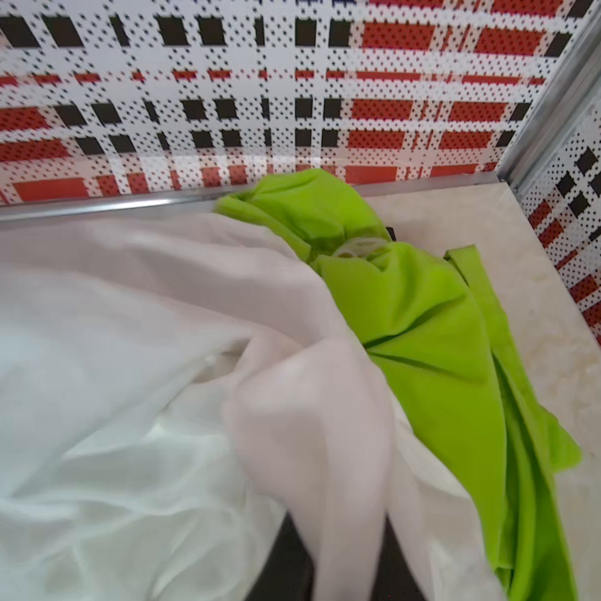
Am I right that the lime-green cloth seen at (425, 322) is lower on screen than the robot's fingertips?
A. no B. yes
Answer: A
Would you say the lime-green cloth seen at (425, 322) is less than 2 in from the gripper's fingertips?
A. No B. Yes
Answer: A
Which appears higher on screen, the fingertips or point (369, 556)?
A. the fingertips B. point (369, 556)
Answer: A
